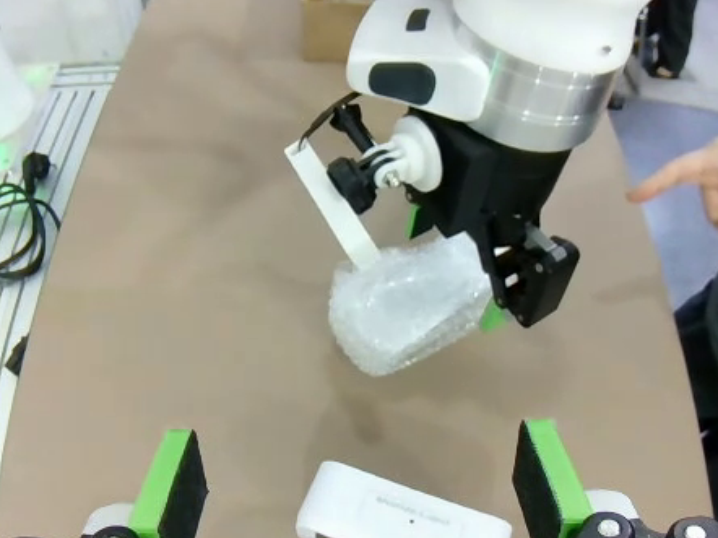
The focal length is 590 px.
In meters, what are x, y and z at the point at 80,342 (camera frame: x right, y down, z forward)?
(-0.241, 0.063, 0.472)

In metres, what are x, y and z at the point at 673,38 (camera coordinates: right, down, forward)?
(1.297, -0.951, 2.078)

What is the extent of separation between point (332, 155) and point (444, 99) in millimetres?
341

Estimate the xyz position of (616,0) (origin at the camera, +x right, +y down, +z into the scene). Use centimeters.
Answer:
(10.3, -10.8, 20.6)

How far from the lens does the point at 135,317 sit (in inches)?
19.23

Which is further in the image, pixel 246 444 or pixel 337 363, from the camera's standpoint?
pixel 337 363

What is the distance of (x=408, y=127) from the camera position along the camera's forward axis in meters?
0.288

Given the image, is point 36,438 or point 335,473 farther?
point 36,438

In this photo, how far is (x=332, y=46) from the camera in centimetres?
66.5

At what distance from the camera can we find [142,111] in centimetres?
62.6

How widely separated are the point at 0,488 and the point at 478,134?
0.439 meters

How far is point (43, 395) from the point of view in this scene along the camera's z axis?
0.442m

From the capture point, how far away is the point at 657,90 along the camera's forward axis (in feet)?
7.071

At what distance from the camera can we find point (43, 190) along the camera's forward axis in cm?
72.8

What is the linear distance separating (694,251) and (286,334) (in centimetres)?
170.5

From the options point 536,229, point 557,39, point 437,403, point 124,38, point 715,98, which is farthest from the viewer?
point 715,98

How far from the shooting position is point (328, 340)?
0.489 metres

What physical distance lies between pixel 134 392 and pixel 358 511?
0.217 meters

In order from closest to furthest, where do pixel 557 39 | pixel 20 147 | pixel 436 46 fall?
pixel 557 39, pixel 436 46, pixel 20 147

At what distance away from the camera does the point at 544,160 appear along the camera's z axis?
11.21 inches

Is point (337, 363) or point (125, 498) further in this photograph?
point (337, 363)

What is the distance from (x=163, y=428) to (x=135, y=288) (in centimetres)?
13.4

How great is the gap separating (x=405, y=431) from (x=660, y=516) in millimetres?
227
